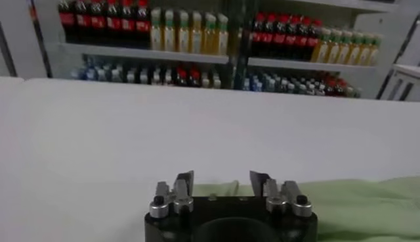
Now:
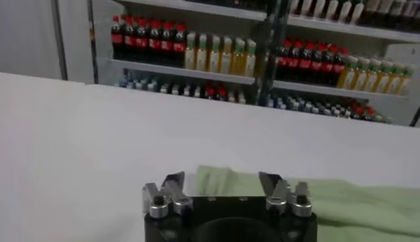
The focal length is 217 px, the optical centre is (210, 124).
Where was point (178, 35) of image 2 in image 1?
[141, 12]
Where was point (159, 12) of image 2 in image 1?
out of view
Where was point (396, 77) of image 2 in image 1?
[366, 48]
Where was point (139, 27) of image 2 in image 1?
[93, 4]
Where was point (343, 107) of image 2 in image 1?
[317, 81]
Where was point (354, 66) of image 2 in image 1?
[327, 38]
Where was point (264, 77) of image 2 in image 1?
[238, 55]
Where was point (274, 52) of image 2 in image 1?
[247, 27]
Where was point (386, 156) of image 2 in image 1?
[376, 137]
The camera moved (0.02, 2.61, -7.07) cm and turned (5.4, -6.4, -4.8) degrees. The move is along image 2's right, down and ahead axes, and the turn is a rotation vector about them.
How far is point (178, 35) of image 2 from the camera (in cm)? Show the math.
In image 1: (141, 12)
Lens distortion: small
Without the rotation = (141, 12) rotated by (-5.4, 6.4, 4.8) degrees = (177, 35)
Parallax in x = 177 - 178 = -1 px, too small to triangulate
Depth by eye ~ 123.8 cm
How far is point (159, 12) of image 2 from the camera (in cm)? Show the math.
In image 1: out of view, so can't triangulate
Depth by eye ~ 145.6 cm
